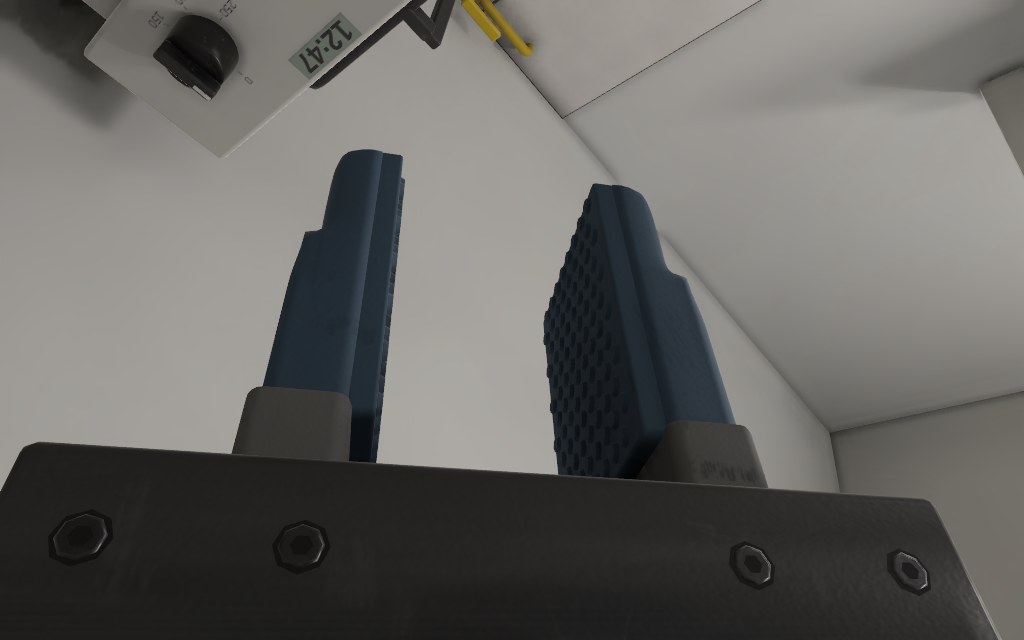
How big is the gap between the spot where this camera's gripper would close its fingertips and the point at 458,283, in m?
0.636

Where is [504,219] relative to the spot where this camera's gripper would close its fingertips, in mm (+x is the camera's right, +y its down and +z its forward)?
(-4, -116, 751)

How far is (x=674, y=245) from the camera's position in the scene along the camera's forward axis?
131.9cm

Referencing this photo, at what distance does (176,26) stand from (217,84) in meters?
0.036

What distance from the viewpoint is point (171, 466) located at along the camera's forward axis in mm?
62

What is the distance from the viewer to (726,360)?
1.359 m

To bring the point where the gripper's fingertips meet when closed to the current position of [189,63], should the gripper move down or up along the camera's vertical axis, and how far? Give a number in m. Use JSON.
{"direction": "up", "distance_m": 0.130}

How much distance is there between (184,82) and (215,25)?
3.7 centimetres

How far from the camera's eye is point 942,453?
1.587 metres

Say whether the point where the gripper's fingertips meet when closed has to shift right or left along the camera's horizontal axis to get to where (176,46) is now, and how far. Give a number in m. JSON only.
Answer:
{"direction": "left", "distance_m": 0.181}

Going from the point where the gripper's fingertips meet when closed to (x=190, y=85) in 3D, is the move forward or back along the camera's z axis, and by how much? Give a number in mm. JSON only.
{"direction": "forward", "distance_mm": 255}

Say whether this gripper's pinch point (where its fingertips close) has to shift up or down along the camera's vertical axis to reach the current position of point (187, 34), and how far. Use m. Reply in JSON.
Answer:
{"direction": "up", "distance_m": 0.144}

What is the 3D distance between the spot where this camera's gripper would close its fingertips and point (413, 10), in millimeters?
343

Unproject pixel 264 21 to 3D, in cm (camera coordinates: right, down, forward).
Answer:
(-14.0, -16.8, 38.5)

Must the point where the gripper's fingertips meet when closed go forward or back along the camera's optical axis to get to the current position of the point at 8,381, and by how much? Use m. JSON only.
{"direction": "forward", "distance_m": 0.270}

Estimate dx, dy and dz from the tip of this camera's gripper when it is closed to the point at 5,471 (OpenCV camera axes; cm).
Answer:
(-28.0, 9.9, 25.5)

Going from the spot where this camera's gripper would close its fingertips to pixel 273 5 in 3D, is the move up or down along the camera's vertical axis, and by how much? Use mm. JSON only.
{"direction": "up", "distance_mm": 160}

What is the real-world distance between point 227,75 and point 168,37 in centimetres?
3.4

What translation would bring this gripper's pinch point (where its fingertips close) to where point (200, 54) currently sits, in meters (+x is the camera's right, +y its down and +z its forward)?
(-0.168, -0.135, 0.251)

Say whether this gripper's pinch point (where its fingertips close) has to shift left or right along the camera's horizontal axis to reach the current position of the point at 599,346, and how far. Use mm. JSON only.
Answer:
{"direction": "right", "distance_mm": 19}
